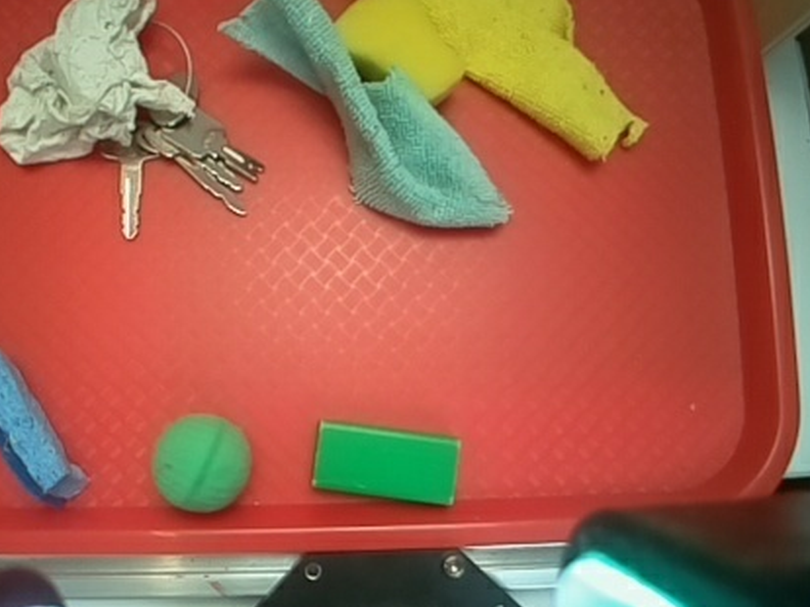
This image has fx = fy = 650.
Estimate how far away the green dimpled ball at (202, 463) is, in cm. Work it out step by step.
Physical size: about 3.9 cm
Edge pixels: (202, 416), (202, 512)
Size in pixels = 512 - 416 = 96 px
Depth = focal length * physical size / size in pixels = 650 * 3.9 / 96 = 26.4 cm
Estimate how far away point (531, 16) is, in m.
0.279
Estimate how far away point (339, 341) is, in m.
0.285
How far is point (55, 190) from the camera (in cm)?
29.1
